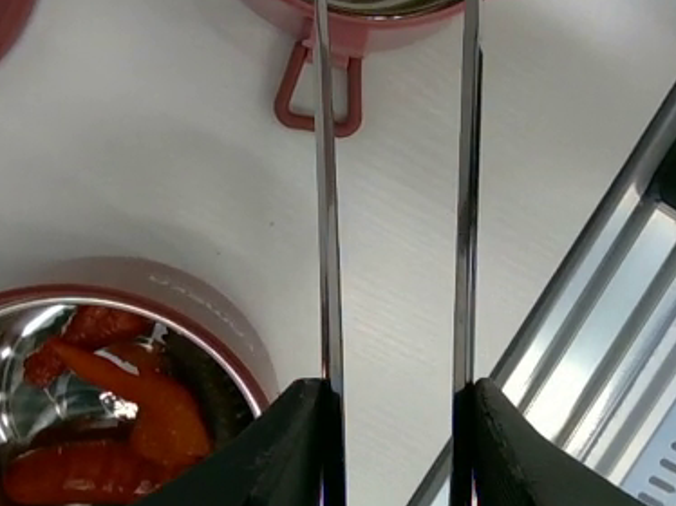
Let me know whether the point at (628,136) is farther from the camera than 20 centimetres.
yes

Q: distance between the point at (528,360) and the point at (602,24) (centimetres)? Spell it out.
seventeen centimetres

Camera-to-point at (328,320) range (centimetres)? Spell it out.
thirty-four centimetres

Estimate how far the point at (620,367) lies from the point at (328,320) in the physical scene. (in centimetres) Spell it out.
sixteen centimetres

